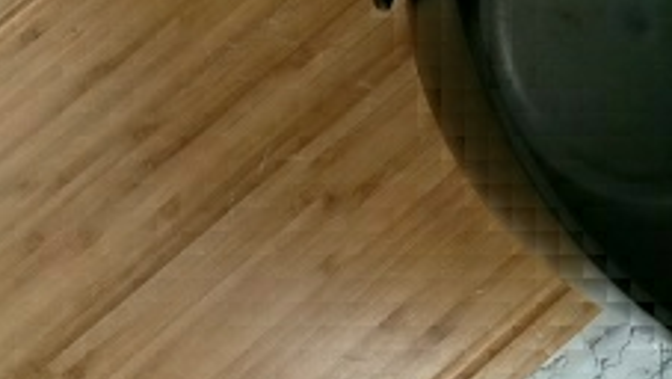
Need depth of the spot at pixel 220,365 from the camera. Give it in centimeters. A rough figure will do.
About 40cm.
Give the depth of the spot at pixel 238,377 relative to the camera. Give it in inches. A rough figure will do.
About 16in.
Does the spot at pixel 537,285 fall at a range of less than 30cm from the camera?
No.
